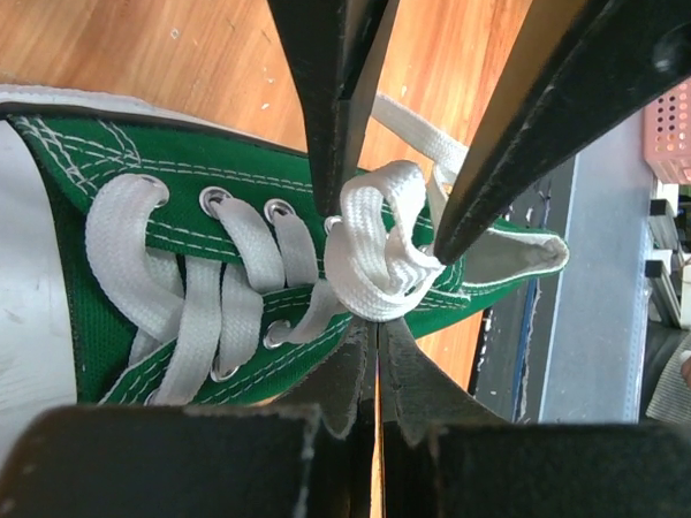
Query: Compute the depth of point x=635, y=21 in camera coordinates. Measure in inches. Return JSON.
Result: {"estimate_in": 2.4}
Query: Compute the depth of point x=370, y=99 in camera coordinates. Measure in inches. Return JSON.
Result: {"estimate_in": 4.6}
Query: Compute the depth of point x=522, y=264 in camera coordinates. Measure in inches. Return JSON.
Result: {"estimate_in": 8.4}
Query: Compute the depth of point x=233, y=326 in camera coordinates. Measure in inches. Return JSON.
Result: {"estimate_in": 4.9}
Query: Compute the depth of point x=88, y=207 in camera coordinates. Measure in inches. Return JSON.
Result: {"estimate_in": 4.2}
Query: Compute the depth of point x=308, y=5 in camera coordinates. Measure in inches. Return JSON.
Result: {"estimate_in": 3.0}
